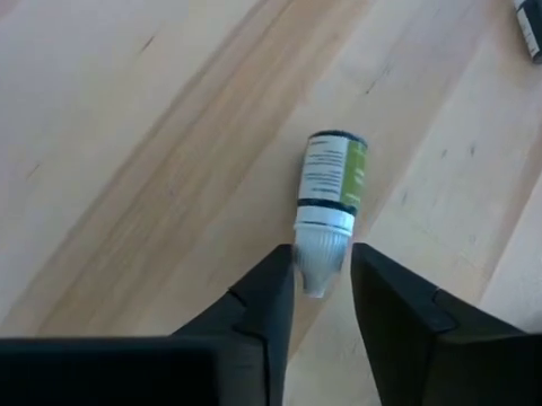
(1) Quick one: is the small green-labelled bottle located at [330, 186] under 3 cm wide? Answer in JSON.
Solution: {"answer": true}
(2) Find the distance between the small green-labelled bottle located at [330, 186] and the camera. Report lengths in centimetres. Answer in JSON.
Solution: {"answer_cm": 10}
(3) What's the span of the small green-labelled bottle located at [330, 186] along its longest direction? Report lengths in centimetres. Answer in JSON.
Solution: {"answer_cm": 5}
